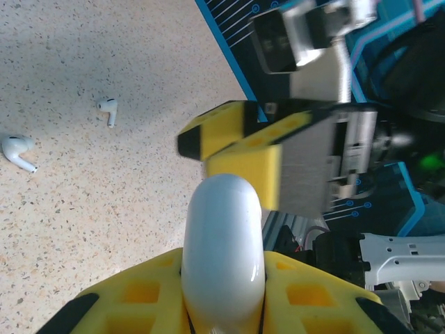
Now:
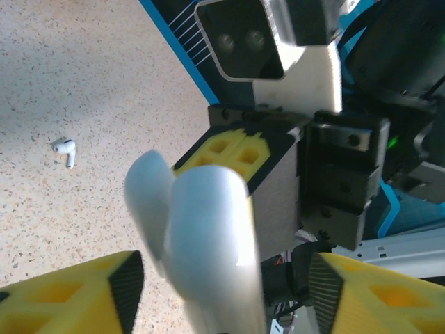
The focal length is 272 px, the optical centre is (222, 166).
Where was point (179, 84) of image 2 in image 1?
[214, 62]
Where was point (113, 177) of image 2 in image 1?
[149, 142]
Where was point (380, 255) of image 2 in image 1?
[412, 253]
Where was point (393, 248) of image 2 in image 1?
[425, 247]
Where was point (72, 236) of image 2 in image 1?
[109, 192]
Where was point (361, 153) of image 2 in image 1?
moved
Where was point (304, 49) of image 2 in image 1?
moved
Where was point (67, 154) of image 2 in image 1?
[109, 113]
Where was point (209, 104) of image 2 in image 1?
[240, 86]
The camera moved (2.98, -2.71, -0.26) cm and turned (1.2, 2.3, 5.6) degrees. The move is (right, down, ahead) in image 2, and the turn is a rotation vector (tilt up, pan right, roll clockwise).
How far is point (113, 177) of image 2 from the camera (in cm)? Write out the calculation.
Same point in image 1: (149, 142)
Lens distortion: small
Without the rotation = (149, 142) rotated by (-1.2, -2.3, -5.6) degrees = (136, 155)
Parallax in x = 136 - 113 = 23 px
Pixels from centre = 136 - 222 = -86 px
Depth = (focal length × move right - pixels from centre × move ahead) / parallax = (272 × 2.98 - (-86) × (-0.26)) / 23 = (810.56 - 22.36) / 23 = 788.2 / 23 = 34.3 cm
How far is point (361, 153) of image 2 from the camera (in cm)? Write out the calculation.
Same point in image 1: it moved, so can't triangulate
Estimated depth ≈ 12.8 cm
